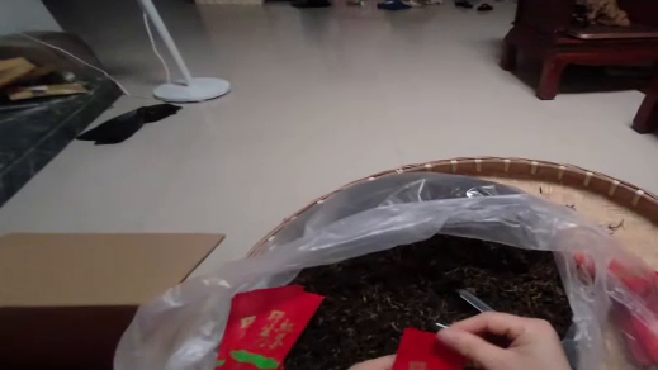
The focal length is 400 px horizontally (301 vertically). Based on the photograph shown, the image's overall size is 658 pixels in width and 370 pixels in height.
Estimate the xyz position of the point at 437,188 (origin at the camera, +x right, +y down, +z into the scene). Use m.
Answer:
(0.148, 0.007, 0.525)

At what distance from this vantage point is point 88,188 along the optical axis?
153.5 centimetres

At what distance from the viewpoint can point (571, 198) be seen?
2.073ft

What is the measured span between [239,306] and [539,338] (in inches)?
12.17

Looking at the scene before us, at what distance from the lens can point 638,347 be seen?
358mm

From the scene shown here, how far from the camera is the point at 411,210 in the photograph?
42.9 cm

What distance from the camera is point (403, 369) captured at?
31.1 cm

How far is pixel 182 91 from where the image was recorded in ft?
7.50

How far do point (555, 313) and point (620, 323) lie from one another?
7.6 centimetres

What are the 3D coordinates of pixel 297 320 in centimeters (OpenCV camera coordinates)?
(-2.5, 17.6, 42.1)

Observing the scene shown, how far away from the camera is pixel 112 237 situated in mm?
786

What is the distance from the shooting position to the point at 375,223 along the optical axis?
1.399 feet

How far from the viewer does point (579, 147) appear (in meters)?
1.48

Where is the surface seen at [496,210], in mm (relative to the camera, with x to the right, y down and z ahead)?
(198, 42, 441)
